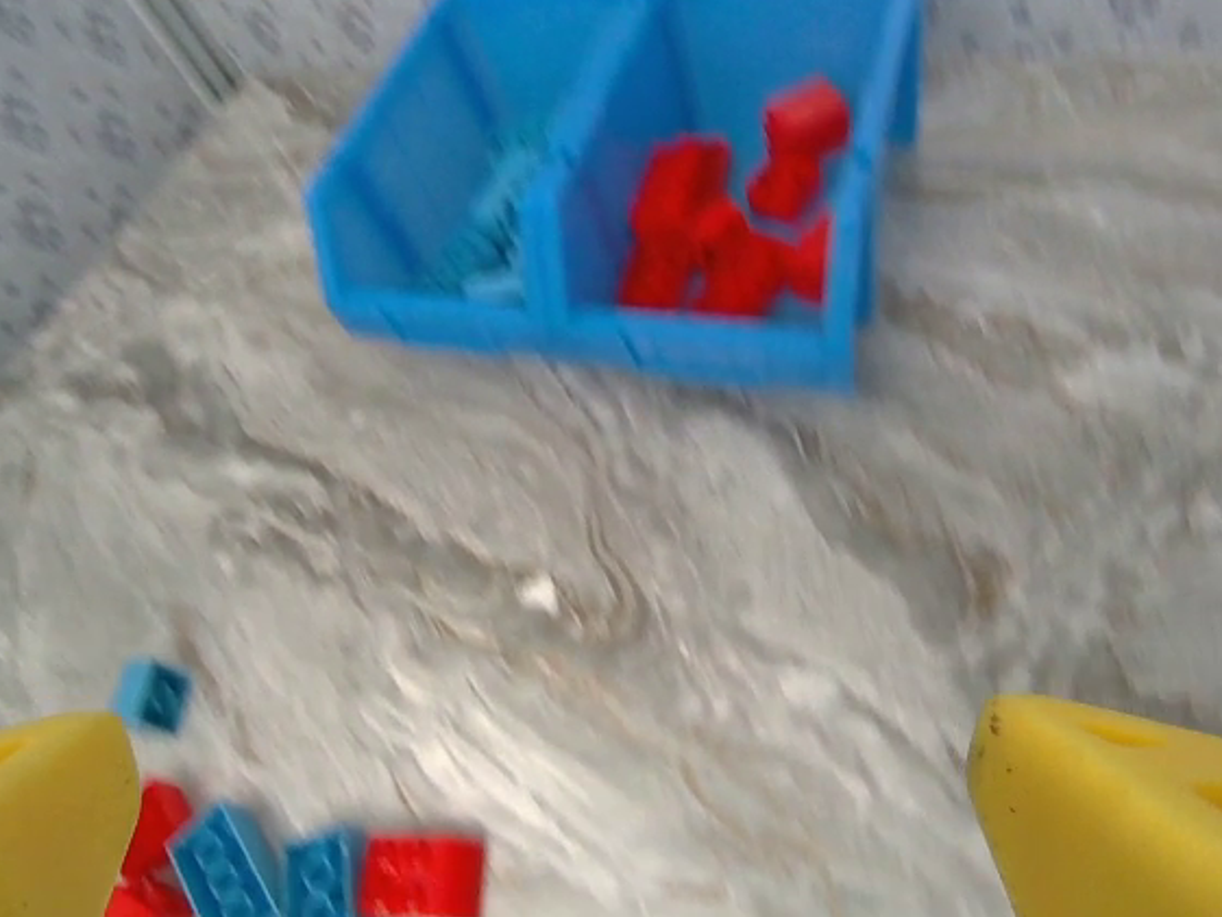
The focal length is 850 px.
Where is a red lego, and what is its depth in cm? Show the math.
Location: (417, 876)
Edge pixels: (360, 877), (482, 877)
Apparent size = 482 - 360 = 122 px
Physical size ≈ 5.1 cm
Distance from the camera = focal length * physical size / apparent size = 850 * 5.1 / 122 = 35.5 cm
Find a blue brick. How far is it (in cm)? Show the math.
Location: (223, 857)
Edge pixels: (191, 899), (273, 858)
Apparent size = sqrt((273 - 191)^2 + (899 - 858)^2) = 92 px
Physical size ≈ 3.9 cm
Distance from the camera = focal length * physical size / apparent size = 850 * 3.9 / 92 = 36.0 cm
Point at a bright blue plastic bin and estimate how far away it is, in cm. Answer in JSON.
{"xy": [600, 62], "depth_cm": 45.9}
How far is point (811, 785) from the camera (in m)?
0.338
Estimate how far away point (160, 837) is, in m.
0.394
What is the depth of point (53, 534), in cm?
56.2
